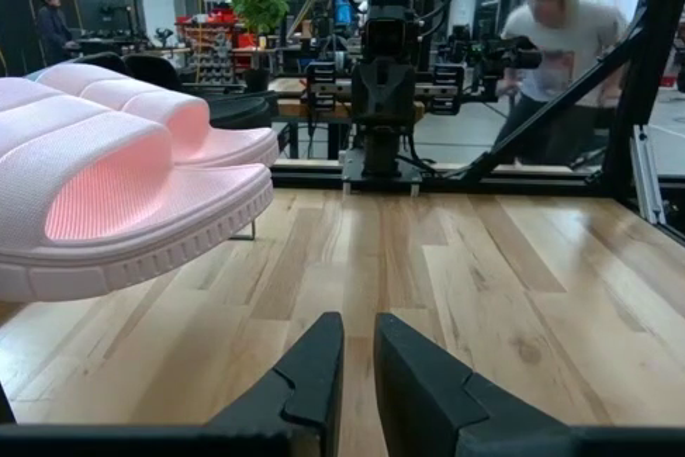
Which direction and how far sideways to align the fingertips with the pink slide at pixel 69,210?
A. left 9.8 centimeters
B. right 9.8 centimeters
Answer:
A
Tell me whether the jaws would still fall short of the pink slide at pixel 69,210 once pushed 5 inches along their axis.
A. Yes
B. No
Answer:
B
